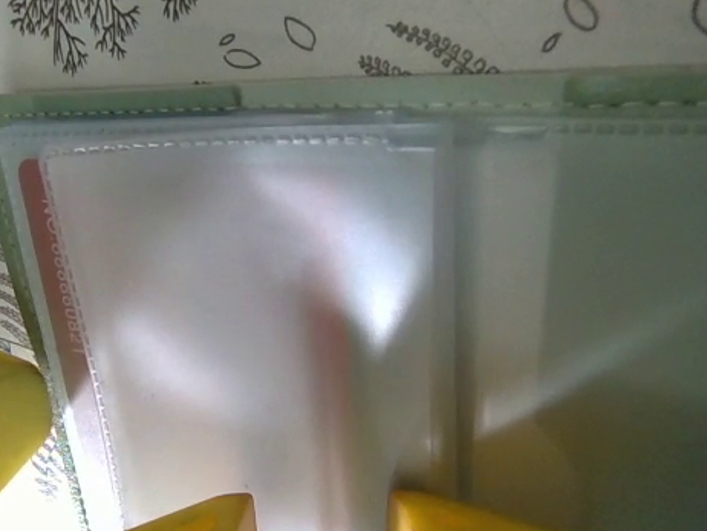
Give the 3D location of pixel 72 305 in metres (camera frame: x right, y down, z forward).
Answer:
(-0.055, 0.008, 0.114)

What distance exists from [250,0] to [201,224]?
33mm

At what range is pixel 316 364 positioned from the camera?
91 millimetres

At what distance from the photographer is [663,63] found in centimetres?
6.3

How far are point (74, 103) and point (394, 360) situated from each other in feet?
0.232

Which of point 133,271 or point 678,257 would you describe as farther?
point 133,271

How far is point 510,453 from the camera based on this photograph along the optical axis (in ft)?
0.270

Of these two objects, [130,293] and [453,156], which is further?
[130,293]

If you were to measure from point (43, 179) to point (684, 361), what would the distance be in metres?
0.107

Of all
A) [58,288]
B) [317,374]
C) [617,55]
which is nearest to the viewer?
[617,55]

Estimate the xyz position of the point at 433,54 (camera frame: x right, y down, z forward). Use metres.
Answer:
(0.010, -0.025, 0.073)

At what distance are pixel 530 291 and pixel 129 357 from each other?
2.92 inches

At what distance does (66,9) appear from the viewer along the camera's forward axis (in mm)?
98

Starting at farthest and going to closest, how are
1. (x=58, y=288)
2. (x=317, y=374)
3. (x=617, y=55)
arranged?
(x=58, y=288) → (x=317, y=374) → (x=617, y=55)

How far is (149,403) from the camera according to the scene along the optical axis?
0.111 metres

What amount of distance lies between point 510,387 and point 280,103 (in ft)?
0.163

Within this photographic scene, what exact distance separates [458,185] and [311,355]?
34 millimetres

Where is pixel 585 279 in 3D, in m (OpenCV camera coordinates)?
(0.027, 0.002, 0.071)

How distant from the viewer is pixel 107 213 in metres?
0.102

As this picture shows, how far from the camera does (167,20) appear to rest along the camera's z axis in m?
0.089

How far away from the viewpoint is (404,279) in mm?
81

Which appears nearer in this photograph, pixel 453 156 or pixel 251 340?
pixel 453 156

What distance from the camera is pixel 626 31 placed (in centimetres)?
6.4
